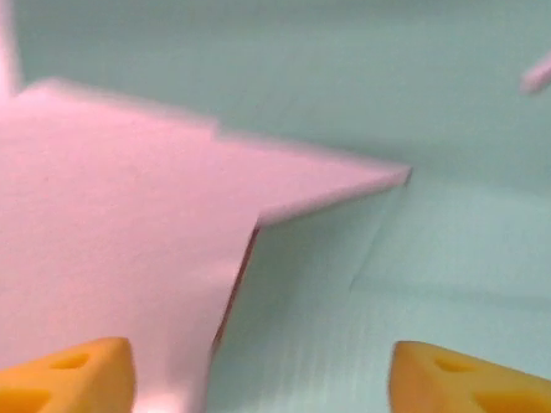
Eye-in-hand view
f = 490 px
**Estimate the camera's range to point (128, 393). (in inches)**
3.6 in, roughly.

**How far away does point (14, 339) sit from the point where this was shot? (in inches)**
About 4.8 in.

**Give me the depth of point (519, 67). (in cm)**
19.1 cm from the camera.

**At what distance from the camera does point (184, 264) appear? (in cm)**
Looks like 13.8 cm.

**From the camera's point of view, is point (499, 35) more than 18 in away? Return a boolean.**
false

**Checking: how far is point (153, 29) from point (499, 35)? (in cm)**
Roughly 13.4 cm in a straight line.

